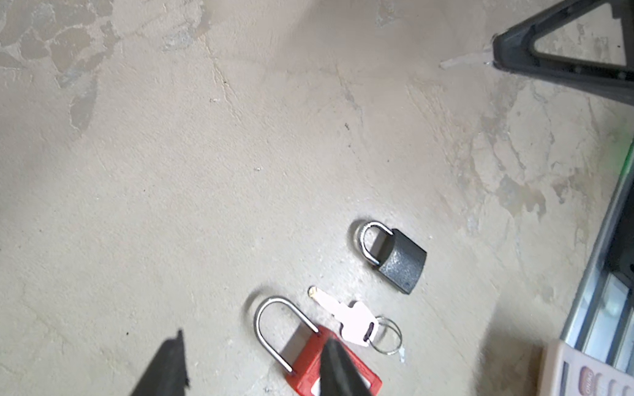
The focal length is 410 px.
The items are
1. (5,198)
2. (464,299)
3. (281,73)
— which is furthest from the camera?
(464,299)

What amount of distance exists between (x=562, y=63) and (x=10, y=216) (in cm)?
29.8

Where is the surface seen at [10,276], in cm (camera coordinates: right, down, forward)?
(-17.4, 4.2, 21.8)

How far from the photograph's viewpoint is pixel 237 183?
0.899 ft

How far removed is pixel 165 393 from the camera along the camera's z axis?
0.257 feet

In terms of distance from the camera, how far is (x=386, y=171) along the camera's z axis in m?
0.32

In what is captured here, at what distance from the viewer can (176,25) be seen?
263mm

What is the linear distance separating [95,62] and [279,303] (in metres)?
0.19

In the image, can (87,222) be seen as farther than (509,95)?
No

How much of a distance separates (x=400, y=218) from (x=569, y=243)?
0.513ft

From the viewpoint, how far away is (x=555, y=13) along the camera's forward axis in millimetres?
198

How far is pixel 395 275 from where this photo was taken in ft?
1.00

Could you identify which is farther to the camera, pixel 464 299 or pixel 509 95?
pixel 509 95

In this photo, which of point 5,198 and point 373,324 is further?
point 373,324

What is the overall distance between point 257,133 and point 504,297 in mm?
222

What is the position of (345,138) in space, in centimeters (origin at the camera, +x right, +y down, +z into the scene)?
(1.9, -4.3, 30.9)

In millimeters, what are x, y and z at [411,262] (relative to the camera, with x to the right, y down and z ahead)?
(62, 39, 309)

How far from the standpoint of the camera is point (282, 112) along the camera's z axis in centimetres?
29.0

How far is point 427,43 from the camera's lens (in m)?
0.35

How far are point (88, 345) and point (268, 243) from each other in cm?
12.0

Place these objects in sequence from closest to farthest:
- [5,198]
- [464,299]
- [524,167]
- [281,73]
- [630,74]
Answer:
[630,74] < [5,198] < [281,73] < [464,299] < [524,167]

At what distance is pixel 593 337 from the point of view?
38.3cm

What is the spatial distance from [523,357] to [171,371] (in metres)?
0.33
